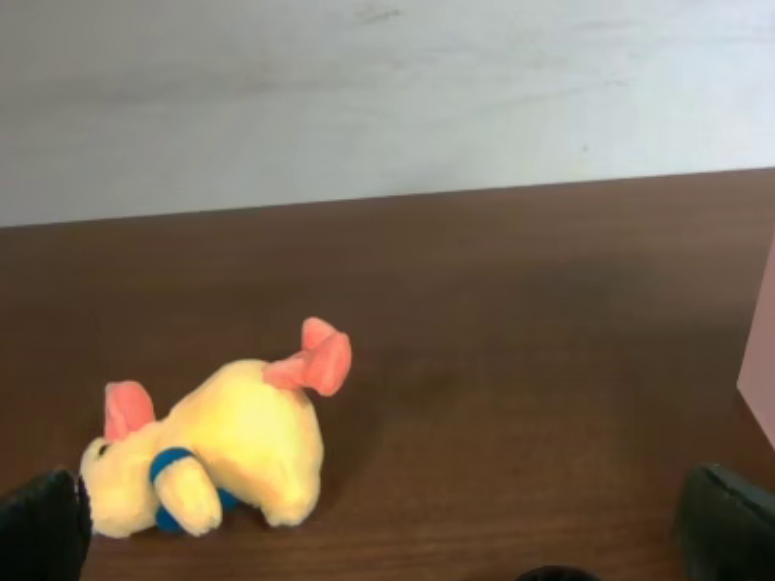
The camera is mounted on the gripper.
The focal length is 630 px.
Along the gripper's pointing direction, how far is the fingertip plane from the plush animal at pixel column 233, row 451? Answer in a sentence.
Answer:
Looking down the gripper's axis, the fingertips are behind the plush animal at pixel column 233, row 451 by 5.8 inches.
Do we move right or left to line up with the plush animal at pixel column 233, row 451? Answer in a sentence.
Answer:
Relative to the end effector, the plush animal at pixel column 233, row 451 falls on the left.
